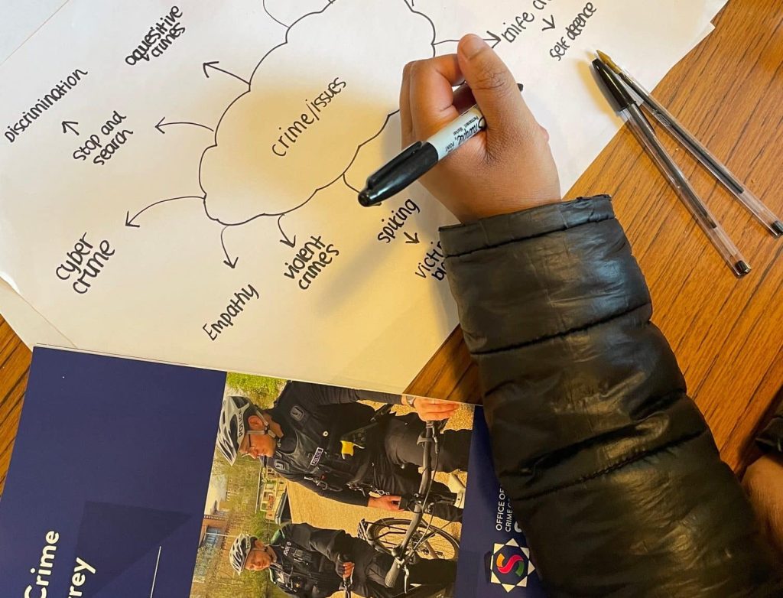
Which of these is closer to the viewer: the pen clip @ (x=394, y=163) or the ballpoint pen @ (x=671, y=168)?
a. the ballpoint pen b. the pen clip
b. the pen clip
Which of these is closer to the viewer: the quilted jacket cuff @ (x=541, y=273) or the pen cap @ (x=613, y=86)?
a. the quilted jacket cuff b. the pen cap
a. the quilted jacket cuff
width of the pen cap @ (x=613, y=86)? No need to be exact.
11 millimeters.
the pen clip @ (x=394, y=163), width
No need to be exact.
5 millimeters.
